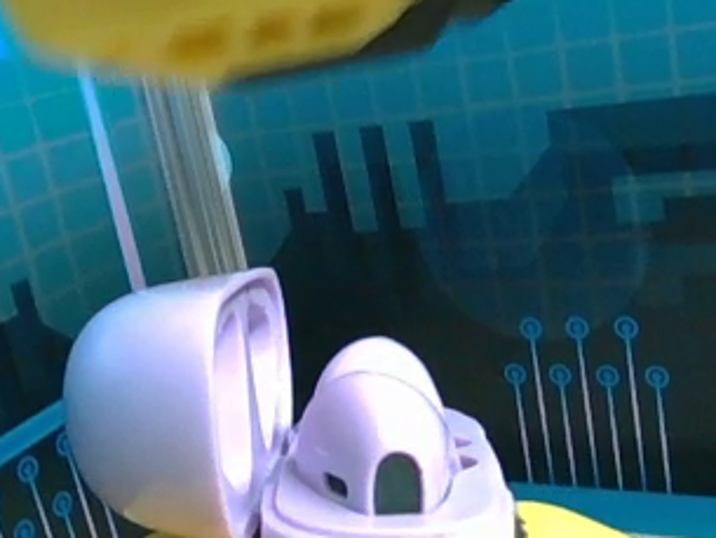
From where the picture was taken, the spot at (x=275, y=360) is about 8.8 cm away.
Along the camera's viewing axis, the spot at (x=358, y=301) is 77.1 cm out.
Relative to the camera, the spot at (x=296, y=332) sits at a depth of 81.0 cm.
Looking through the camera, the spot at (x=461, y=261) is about 71.4 cm away.
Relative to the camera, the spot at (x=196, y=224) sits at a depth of 78.7 cm.
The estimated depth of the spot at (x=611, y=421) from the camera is 70.0 cm.
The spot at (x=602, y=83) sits 61.9 cm from the camera.
